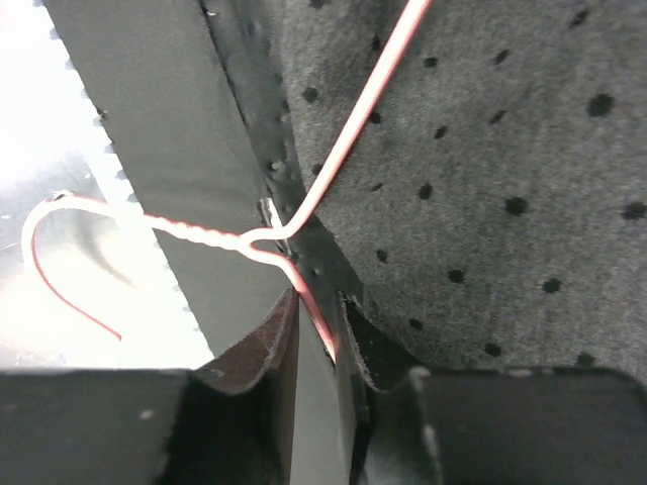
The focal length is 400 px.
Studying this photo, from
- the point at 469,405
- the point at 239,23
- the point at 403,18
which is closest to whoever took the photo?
the point at 469,405

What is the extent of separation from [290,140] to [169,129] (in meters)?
0.05

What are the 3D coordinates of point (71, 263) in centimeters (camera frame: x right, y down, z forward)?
(-11.2, 0.9, 17.5)

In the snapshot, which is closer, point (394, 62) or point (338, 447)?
point (394, 62)

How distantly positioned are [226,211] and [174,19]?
0.07 meters

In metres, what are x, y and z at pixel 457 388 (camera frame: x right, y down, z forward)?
(0.014, 0.015, 0.040)

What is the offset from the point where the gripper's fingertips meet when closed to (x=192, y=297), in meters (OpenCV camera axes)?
(-0.056, 0.003, 0.027)

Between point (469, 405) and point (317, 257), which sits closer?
point (469, 405)

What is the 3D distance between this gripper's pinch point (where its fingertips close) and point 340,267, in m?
0.02

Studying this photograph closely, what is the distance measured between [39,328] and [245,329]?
146mm

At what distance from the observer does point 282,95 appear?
14.6cm

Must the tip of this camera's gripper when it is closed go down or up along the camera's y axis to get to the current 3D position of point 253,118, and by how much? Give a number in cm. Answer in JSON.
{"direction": "up", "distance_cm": 6.8}

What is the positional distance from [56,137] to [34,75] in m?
0.02

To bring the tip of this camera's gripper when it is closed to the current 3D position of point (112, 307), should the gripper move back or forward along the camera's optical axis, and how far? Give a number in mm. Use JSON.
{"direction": "forward", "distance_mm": 33}

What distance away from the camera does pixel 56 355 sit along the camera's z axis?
193 millimetres

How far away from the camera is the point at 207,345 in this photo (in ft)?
0.61

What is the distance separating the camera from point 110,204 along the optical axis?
16.5 centimetres

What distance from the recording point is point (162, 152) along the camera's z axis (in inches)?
6.13

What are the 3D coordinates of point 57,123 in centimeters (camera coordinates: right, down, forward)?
(-10.5, -4.8, 15.5)

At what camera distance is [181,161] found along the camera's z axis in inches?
6.15

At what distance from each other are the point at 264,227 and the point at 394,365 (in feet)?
0.31

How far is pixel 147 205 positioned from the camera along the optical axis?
6.44 inches

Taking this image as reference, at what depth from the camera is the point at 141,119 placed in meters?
0.15

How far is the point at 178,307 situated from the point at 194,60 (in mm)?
104

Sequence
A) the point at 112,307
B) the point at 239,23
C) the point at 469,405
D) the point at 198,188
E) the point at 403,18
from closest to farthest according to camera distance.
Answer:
the point at 469,405, the point at 403,18, the point at 239,23, the point at 198,188, the point at 112,307

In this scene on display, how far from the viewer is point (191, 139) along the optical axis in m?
0.15

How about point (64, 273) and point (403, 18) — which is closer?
point (403, 18)
